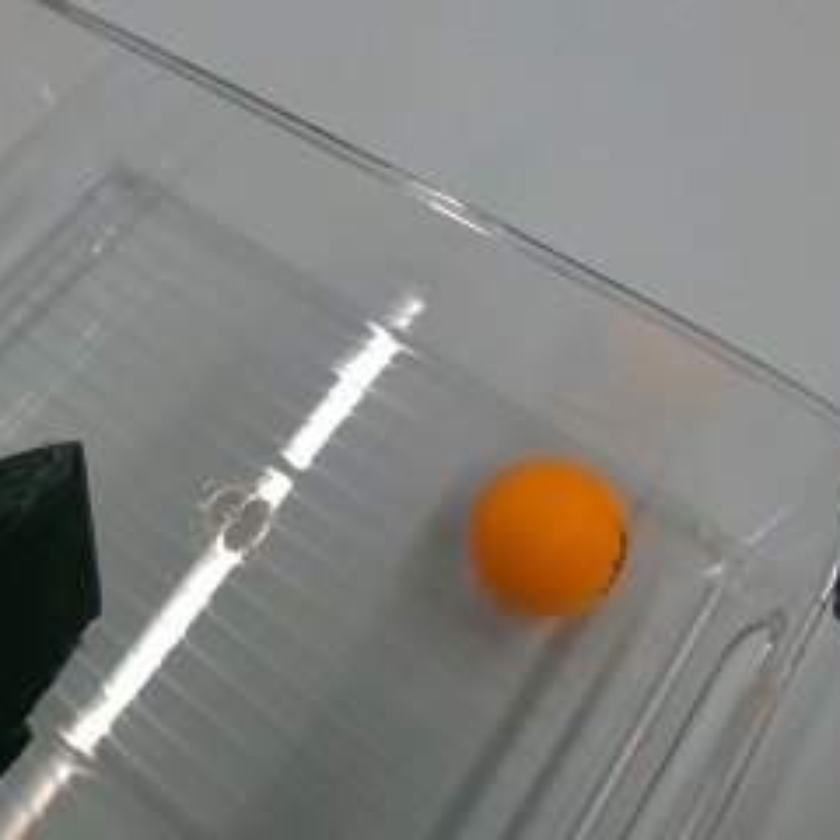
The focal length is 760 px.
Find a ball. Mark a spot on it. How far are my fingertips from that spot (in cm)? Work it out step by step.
Where the fingertips would meet: at (463, 470), depth ~ 11.4 cm
Ball: at (551, 533), depth ~ 18.1 cm
Forward = object depth - fingertip depth = 18.1 - 11.4 = 6.7 cm
Right of the fingertips ~ 2.7 cm
Down from the fingertips ~ 1.9 cm
Distance = sqrt(forward**2 + right**2 + down**2) = sqrt(6.7**2 + 2.7**2 + 1.9**2) = 7.5 cm
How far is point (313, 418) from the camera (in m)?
0.24
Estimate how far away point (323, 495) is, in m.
0.23
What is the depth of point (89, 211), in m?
0.28
